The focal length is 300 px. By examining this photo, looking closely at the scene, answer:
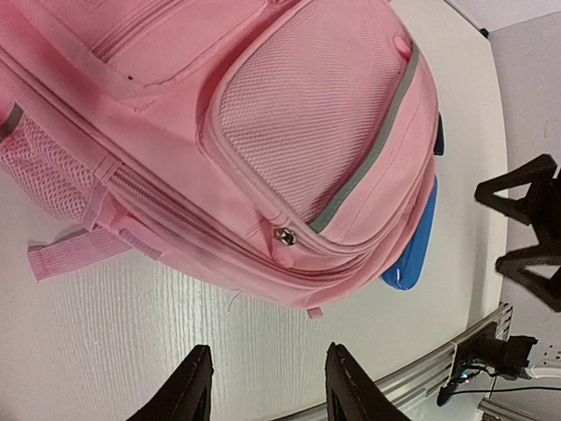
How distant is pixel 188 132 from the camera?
137mm

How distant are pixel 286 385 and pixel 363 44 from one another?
34.6cm

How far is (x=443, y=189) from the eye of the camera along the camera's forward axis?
16.79 inches

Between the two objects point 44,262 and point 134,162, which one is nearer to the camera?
point 134,162

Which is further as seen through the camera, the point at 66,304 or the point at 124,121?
the point at 66,304

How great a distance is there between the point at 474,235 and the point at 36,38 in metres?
0.650

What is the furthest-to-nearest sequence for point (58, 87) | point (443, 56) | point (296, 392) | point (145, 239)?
point (443, 56)
point (296, 392)
point (145, 239)
point (58, 87)

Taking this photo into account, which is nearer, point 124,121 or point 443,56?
point 124,121

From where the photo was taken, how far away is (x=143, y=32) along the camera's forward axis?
0.117 m

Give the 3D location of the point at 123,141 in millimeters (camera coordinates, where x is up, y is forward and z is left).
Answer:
(29, 121, 68)

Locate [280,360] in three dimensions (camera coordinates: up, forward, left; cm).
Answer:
(-17.0, 29.6, -0.9)

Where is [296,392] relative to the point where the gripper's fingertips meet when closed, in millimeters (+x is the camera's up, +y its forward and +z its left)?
(-171, 213, -28)

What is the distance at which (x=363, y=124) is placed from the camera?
0.192 meters

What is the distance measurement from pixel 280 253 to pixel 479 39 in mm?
776

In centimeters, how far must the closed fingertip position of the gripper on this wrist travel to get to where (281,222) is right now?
8.2

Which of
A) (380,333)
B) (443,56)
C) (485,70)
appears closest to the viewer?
(380,333)

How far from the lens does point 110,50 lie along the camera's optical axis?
4.34 inches

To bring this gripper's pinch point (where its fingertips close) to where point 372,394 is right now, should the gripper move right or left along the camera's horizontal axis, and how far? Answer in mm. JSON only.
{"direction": "right", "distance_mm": 25}

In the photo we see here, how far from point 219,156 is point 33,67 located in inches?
4.03

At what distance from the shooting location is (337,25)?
6.87 inches

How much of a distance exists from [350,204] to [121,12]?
0.170 metres

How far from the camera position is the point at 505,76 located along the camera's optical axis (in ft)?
1.912

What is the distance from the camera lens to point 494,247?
54.1 cm

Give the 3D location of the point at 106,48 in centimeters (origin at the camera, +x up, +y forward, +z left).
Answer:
(7.2, 10.9, 7.6)

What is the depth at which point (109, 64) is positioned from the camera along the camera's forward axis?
0.111 metres

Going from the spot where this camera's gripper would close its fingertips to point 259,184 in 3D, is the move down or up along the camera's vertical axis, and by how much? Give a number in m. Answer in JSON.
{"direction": "up", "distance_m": 0.062}

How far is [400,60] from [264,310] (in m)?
0.264
